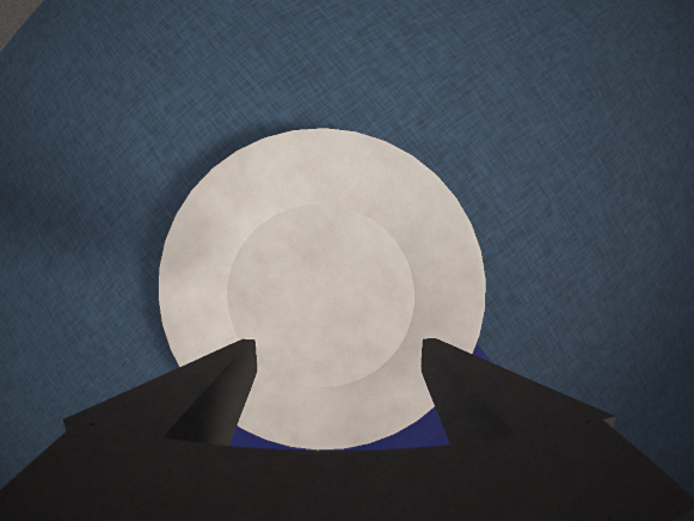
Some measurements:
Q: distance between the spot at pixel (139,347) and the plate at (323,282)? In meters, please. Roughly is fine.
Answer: 0.15 m.
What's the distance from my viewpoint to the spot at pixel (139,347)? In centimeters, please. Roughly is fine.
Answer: 25 cm.
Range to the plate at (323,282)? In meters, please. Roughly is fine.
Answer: 0.24 m.
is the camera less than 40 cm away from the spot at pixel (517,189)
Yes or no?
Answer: Yes.
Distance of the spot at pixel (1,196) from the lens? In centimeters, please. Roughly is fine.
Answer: 23 cm.
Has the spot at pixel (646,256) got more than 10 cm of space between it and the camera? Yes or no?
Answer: Yes.
